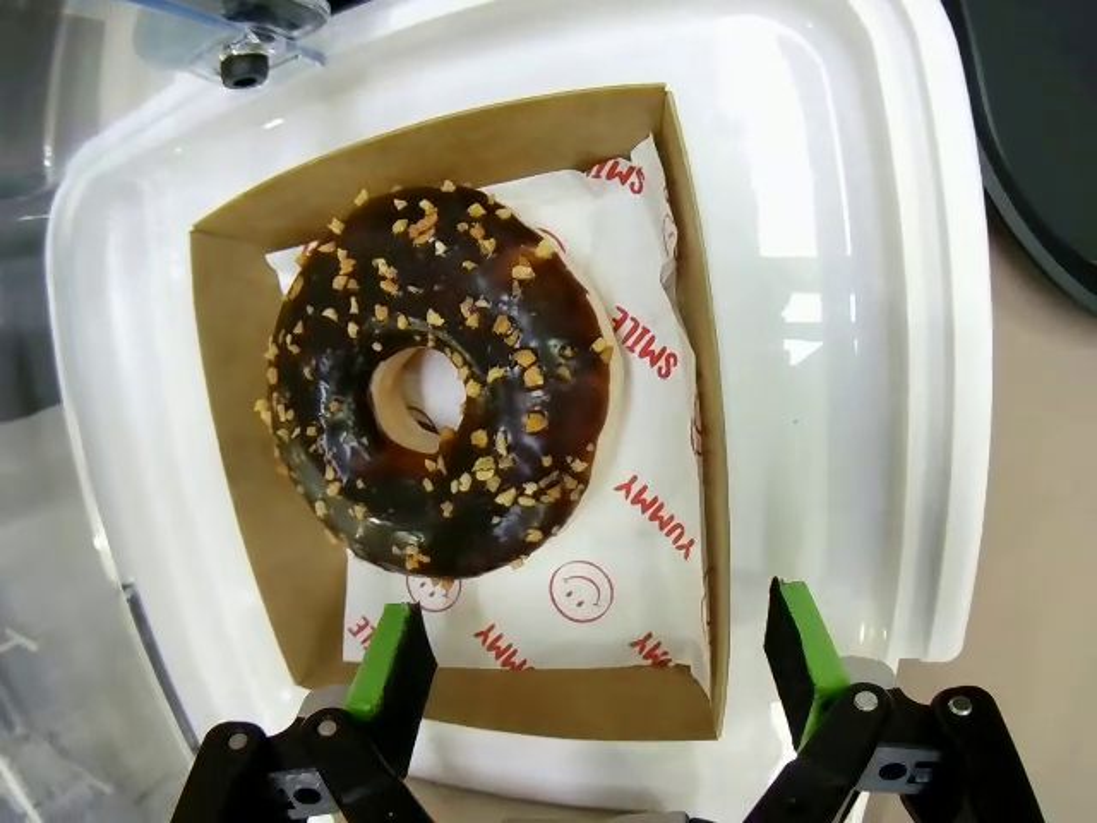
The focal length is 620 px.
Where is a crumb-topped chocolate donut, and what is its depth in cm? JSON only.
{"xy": [429, 266], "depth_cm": 12.5}
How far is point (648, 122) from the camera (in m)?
0.12
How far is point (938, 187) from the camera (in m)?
0.10
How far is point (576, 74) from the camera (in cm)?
13.3
